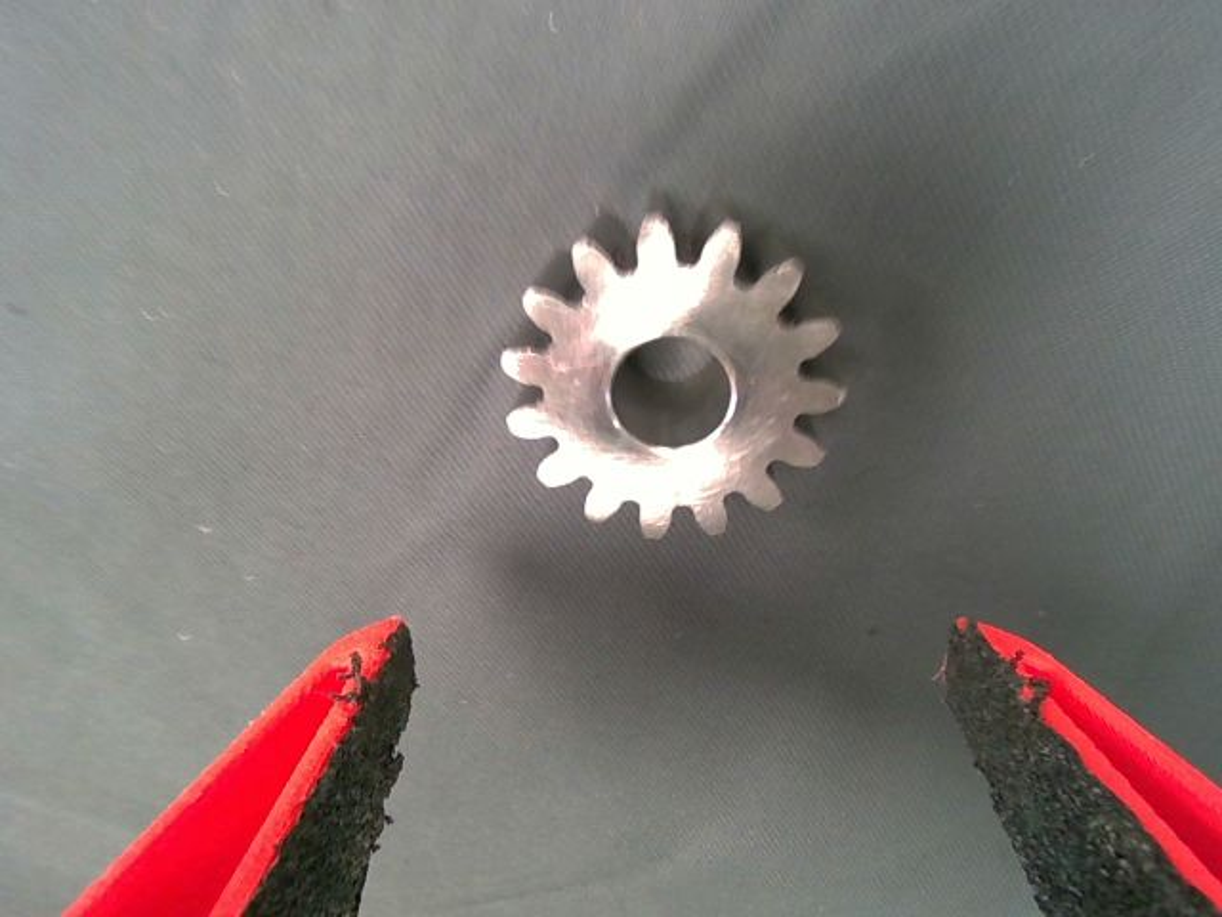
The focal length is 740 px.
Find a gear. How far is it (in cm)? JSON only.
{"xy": [669, 297], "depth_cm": 8.7}
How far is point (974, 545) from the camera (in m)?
0.125
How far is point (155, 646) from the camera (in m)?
0.149
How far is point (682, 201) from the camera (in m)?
0.104
